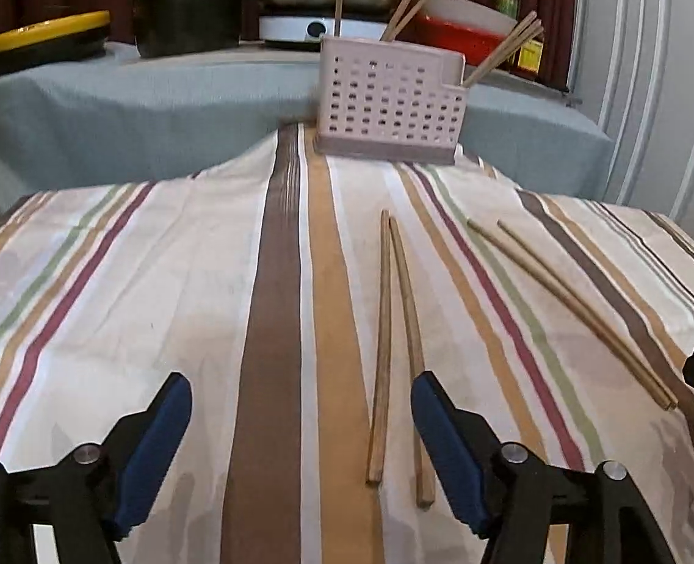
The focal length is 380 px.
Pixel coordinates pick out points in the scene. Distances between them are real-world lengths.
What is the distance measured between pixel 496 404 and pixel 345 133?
35.2cm

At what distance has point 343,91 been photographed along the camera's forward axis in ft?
1.286

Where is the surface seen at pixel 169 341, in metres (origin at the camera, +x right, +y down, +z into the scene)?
(-0.099, 0.034, 0.192)

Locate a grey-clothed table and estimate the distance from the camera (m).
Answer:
(132, 96), 0.442 m

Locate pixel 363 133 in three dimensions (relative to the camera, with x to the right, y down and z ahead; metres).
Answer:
(0.023, -0.177, 0.429)

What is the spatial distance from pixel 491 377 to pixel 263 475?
0.132 metres

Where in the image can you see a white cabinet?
(669, 72)

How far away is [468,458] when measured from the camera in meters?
0.075

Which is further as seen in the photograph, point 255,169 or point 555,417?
point 255,169

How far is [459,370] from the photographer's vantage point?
0.659 feet

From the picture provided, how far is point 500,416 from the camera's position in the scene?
17.7cm

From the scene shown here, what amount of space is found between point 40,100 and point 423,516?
2.308ft

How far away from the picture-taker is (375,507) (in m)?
0.135

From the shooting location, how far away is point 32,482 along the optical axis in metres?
0.053

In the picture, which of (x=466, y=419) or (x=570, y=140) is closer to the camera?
(x=466, y=419)

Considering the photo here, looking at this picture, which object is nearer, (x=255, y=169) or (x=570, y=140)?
(x=255, y=169)

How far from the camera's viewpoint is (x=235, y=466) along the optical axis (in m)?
0.142

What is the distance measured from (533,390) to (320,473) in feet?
0.422

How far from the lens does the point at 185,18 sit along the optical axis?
48.7cm

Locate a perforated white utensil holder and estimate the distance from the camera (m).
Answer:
[388,99], 0.401 m
